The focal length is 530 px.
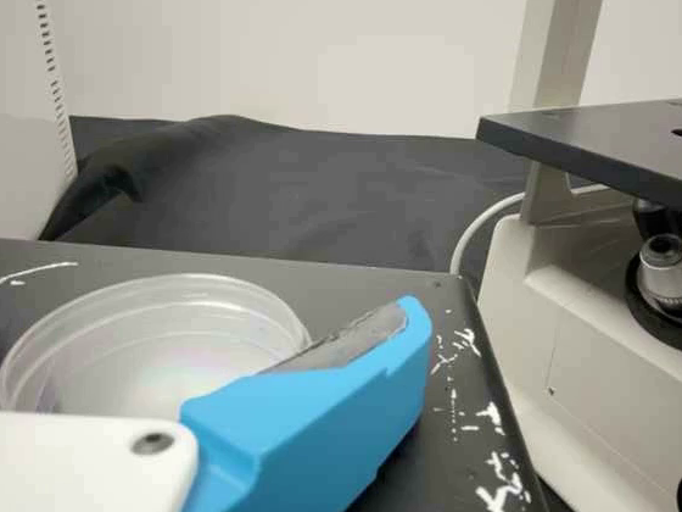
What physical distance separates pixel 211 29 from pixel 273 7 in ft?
0.416

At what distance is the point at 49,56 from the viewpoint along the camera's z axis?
554mm

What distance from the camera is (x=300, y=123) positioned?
106.3 cm

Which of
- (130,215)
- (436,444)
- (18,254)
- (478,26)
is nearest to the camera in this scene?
(436,444)

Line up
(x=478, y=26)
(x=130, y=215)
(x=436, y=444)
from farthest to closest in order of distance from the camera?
(x=478, y=26)
(x=130, y=215)
(x=436, y=444)

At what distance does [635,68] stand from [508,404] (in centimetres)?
96.3

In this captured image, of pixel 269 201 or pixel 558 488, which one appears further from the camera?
pixel 269 201

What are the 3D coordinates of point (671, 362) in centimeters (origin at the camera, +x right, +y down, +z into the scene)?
(14.8, 4.8, 23.8)

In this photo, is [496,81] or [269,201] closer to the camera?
[269,201]

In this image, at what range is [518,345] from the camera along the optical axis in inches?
12.57

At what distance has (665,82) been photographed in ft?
3.055

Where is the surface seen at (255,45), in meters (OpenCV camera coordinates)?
(-0.162, -0.398, 1.006)

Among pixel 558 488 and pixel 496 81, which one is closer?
pixel 558 488

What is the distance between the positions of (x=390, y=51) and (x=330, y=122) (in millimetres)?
175

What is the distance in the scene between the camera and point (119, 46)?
3.386ft

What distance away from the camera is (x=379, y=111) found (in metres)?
1.035

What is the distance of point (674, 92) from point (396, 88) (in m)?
0.489

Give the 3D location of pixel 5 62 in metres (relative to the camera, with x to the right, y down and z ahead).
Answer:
(-0.274, -0.158, 0.441)

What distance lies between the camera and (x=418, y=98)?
1.016 metres

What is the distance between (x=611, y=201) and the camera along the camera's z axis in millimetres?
319

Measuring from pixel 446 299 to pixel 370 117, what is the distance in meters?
0.865

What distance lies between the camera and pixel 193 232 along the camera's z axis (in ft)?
1.891

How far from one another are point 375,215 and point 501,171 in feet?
0.985
